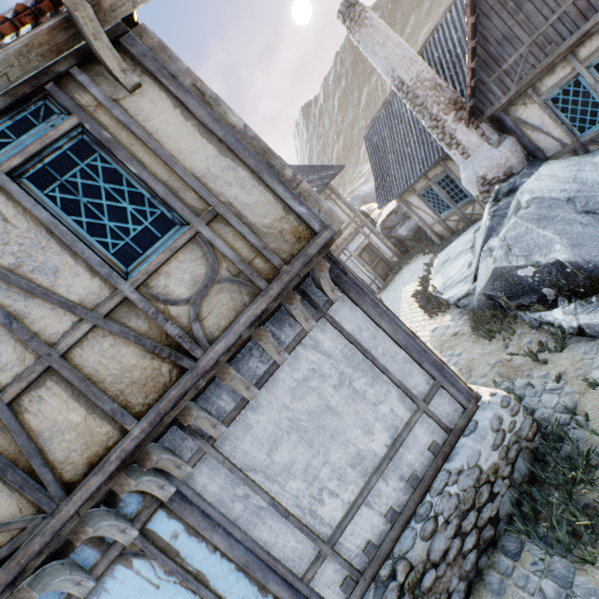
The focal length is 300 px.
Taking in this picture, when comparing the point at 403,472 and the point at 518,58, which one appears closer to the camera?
the point at 403,472

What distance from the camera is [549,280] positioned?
17.7 ft

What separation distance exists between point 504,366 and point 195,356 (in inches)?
220

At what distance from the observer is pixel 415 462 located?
3.76 meters

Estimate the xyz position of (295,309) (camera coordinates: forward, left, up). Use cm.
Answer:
(343, 5, -11)

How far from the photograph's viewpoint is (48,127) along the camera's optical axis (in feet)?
8.98

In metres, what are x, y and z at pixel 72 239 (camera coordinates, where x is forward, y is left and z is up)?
(2.63, 1.99, 0.53)

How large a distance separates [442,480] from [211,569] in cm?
278

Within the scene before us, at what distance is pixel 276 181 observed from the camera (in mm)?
3146

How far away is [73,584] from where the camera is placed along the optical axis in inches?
108

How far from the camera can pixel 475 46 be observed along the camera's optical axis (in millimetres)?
7234

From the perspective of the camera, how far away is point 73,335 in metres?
2.54

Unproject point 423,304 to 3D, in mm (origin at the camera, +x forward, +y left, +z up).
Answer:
(10148, -4202, -174)

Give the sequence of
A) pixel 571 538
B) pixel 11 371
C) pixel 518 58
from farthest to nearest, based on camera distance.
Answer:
pixel 518 58 → pixel 571 538 → pixel 11 371

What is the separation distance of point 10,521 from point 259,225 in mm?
3153

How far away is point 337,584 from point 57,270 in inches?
171

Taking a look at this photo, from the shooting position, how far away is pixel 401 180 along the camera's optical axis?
1205cm

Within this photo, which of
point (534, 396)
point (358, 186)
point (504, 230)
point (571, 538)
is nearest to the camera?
point (571, 538)

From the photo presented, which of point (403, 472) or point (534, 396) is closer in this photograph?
point (403, 472)

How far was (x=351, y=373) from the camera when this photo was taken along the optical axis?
371 centimetres

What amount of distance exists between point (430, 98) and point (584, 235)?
5794 millimetres

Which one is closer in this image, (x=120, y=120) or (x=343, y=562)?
(x=120, y=120)

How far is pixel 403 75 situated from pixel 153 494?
10.8m
